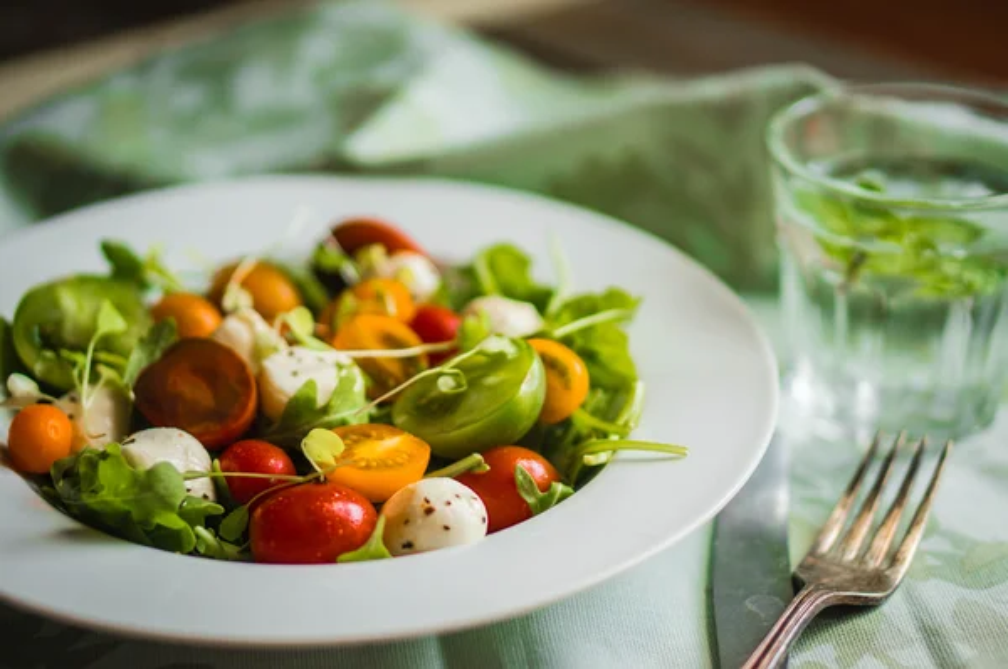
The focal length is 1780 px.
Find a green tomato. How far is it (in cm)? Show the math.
Location: (479, 400)
Edges: (400, 429), (545, 370)
Apparent size = sqrt((545 - 400)^2 + (429 - 370)^2) = 157 px
Real size ≈ 4.4 cm
Depth = focal length * real size / apparent size = 1780 * 4.4 / 157 = 49.9 cm
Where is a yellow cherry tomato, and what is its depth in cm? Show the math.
Location: (380, 459)
Edges: (340, 459), (429, 459)
Apparent size = 429 - 340 = 89 px
Real size ≈ 2.4 cm
Depth = focal length * real size / apparent size = 1780 * 2.4 / 89 = 48.0 cm
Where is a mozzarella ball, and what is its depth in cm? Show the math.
Location: (432, 516)
Edges: (385, 525), (486, 508)
Apparent size = sqrt((486 - 385)^2 + (525 - 508)^2) = 102 px
Real size ≈ 2.6 cm
Depth = focal length * real size / apparent size = 1780 * 2.6 / 102 = 45.4 cm
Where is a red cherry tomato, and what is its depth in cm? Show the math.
Location: (309, 525)
Edges: (249, 537), (377, 513)
Apparent size = sqrt((377 - 249)^2 + (537 - 513)^2) = 130 px
Real size ≈ 3.3 cm
Depth = focal length * real size / apparent size = 1780 * 3.3 / 130 = 45.2 cm
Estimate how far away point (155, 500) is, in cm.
45.3
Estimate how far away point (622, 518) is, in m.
0.457
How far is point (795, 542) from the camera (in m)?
0.509
